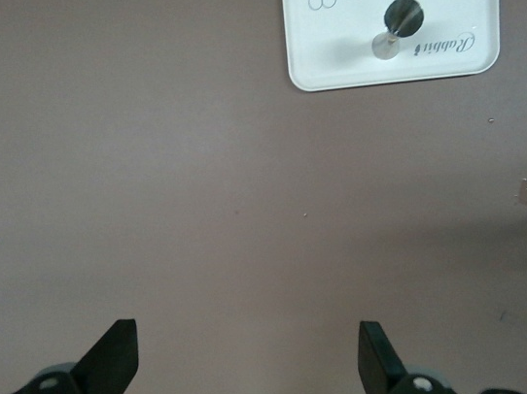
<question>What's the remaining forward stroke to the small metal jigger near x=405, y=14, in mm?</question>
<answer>309 millimetres.</answer>
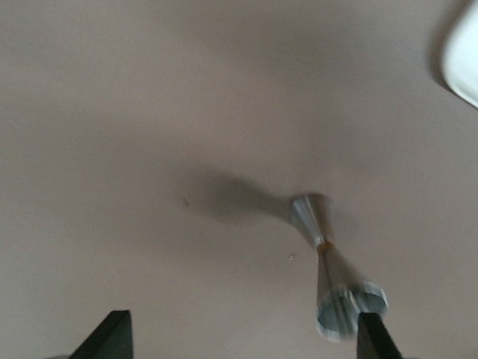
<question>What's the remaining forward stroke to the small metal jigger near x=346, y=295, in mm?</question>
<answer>98 millimetres.</answer>
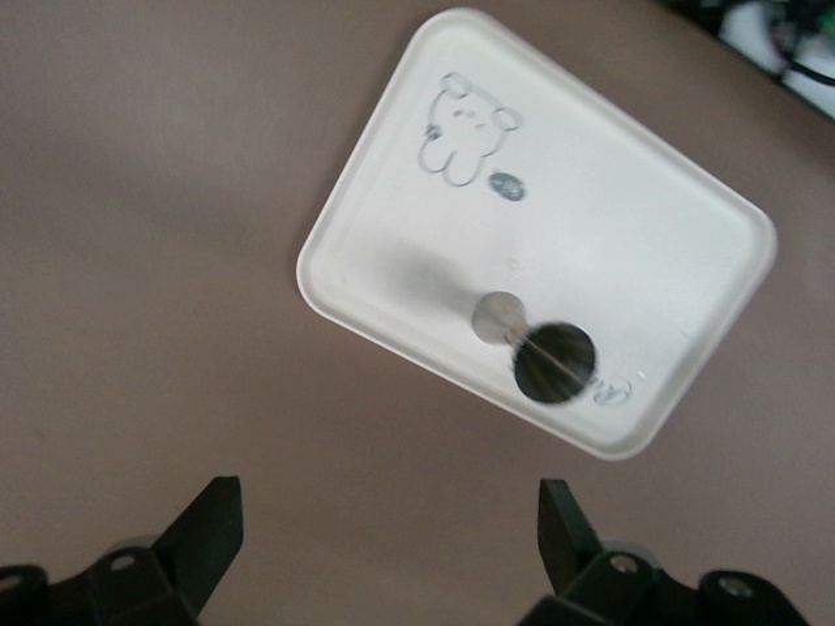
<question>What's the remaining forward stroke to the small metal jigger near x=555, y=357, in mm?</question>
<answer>103 millimetres.</answer>
